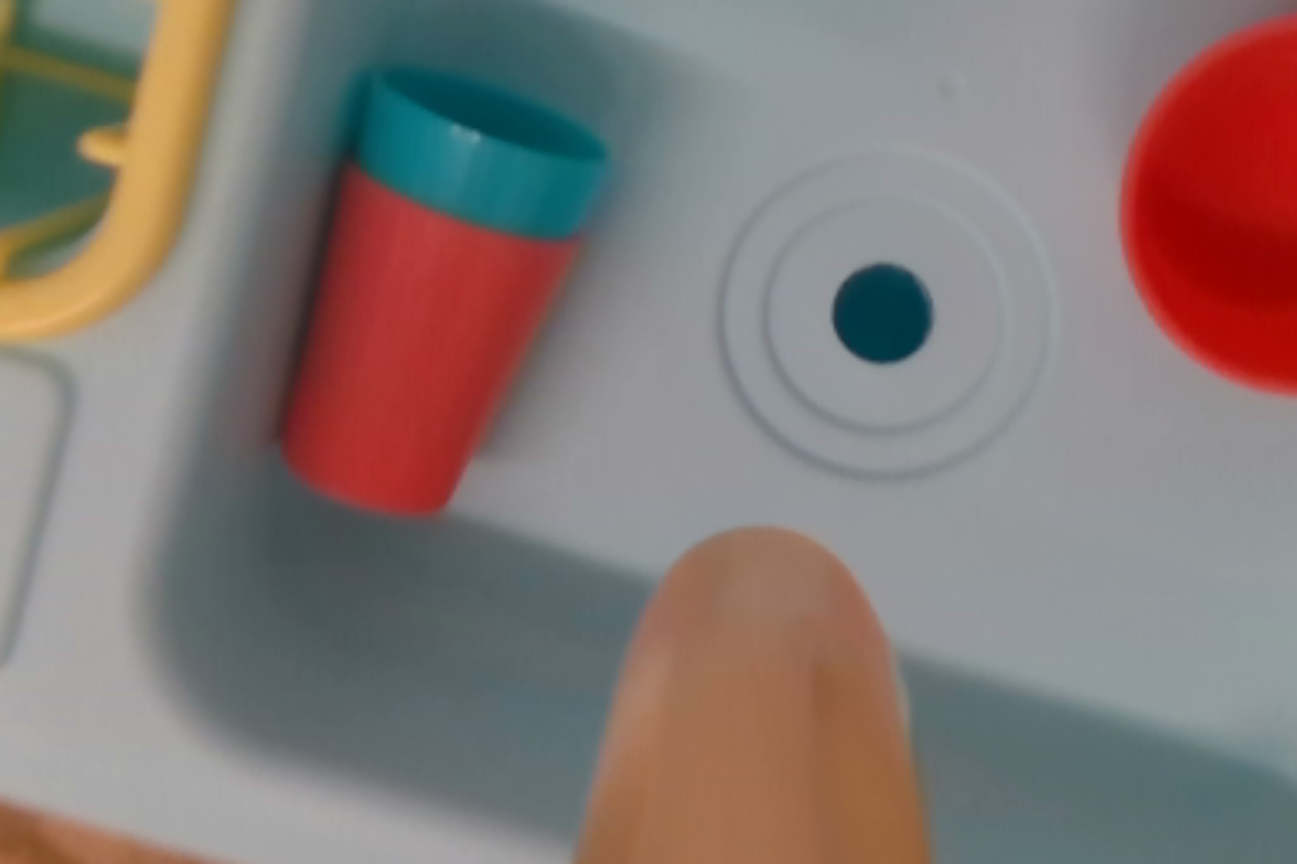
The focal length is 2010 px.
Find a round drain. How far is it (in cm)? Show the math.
Location: (888, 296)
Endpoints: (726, 314), (1053, 314)
Span in pixels = 1053 - 726 = 327 px
Real span ≈ 5.8 cm
Distance from the camera = focal length × real span / span in pixels = 2010 × 5.8 / 327 = 35.7 cm
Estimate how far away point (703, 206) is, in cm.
35.8
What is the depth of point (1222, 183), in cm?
34.7
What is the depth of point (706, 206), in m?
0.358
